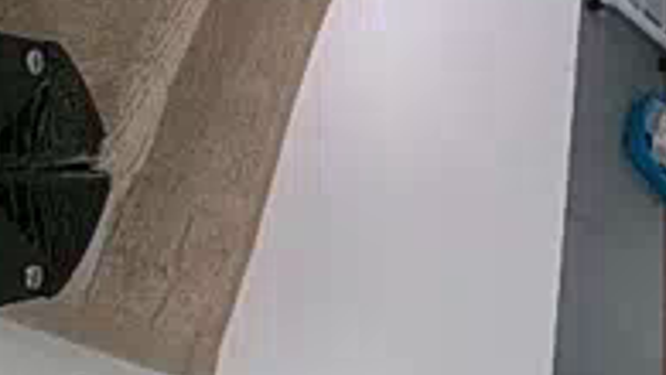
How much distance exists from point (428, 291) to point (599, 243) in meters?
1.68

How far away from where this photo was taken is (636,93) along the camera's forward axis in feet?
7.20

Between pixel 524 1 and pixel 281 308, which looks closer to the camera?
pixel 281 308

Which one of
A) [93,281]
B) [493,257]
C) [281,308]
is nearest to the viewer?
[93,281]

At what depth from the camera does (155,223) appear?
30.4 cm

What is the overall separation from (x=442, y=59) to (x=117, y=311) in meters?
0.24

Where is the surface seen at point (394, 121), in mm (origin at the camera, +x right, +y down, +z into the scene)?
(34, -36, 403)

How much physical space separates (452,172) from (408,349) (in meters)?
0.10

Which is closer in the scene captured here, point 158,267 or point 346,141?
point 158,267

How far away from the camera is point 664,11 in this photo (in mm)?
2232

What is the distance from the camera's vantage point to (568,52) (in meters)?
0.51

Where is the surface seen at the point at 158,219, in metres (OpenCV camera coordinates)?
(-0.071, 0.013, 0.305)

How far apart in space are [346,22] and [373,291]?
0.14 metres

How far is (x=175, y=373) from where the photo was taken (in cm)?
29.5

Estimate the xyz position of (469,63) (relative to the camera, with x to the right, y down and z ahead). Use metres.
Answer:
(0.084, -0.076, 0.448)

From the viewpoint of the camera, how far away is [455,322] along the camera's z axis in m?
0.40

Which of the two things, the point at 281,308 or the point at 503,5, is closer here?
the point at 281,308

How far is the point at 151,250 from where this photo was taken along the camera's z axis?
301mm

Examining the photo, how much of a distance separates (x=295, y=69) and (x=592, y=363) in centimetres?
169.1

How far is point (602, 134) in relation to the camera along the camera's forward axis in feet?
6.71

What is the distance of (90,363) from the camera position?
0.28 metres

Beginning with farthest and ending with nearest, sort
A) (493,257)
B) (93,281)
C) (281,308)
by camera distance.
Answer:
(493,257)
(281,308)
(93,281)

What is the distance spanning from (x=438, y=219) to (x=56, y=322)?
8.31 inches
